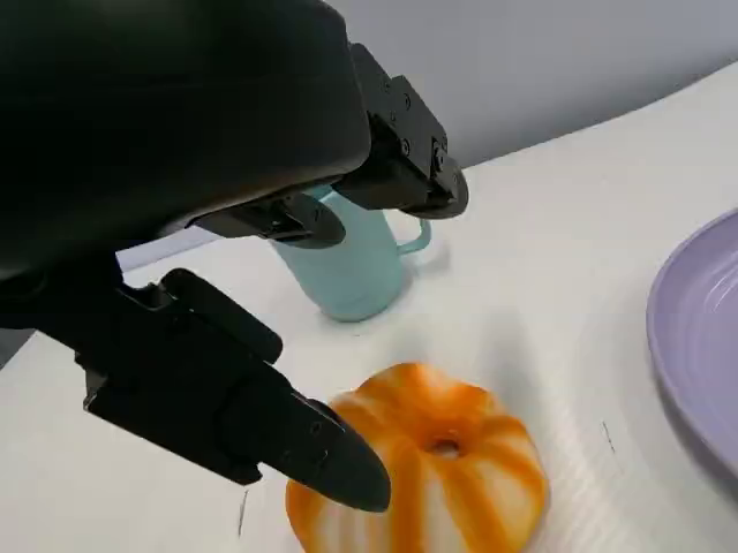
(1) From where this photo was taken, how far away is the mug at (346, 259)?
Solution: Somewhere near 11.2 inches.
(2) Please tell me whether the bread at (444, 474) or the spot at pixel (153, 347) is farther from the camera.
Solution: That would be the bread at (444, 474).
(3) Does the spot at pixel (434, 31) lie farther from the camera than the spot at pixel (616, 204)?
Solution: Yes
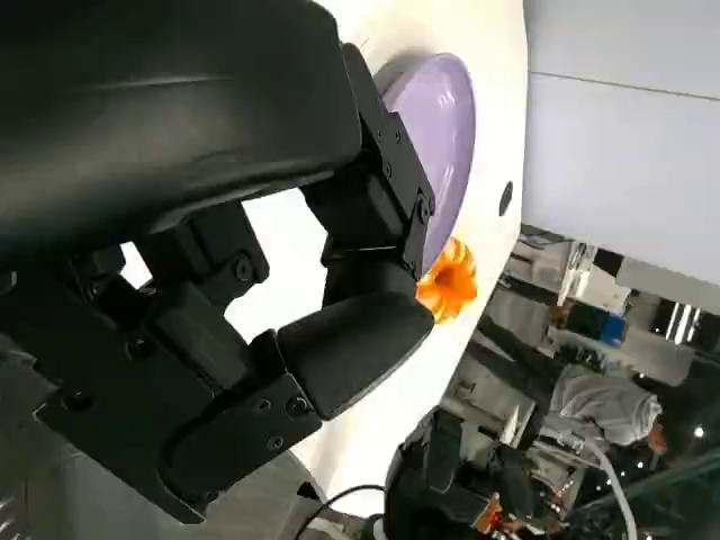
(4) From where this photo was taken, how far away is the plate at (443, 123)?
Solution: Somewhere near 16.0 inches.
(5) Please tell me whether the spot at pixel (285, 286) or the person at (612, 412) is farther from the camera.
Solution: That would be the person at (612, 412).
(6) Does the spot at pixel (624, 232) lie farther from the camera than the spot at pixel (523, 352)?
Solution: No
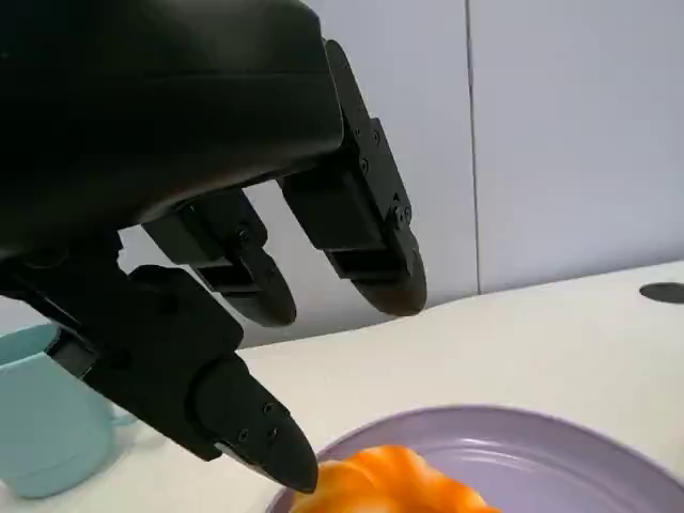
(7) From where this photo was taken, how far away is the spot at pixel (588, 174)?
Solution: Somewhere near 18.7 inches.
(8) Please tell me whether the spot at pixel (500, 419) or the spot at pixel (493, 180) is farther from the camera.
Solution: That would be the spot at pixel (493, 180).
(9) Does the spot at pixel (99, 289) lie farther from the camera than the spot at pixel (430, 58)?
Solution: No
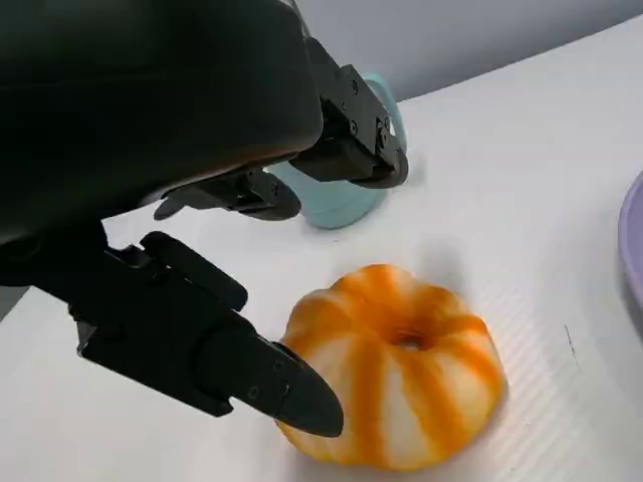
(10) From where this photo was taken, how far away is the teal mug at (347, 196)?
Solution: Somewhere near 11.2 inches.
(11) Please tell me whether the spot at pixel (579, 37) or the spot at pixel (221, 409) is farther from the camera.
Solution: That would be the spot at pixel (579, 37).
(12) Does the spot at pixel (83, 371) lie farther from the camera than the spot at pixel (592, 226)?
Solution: Yes
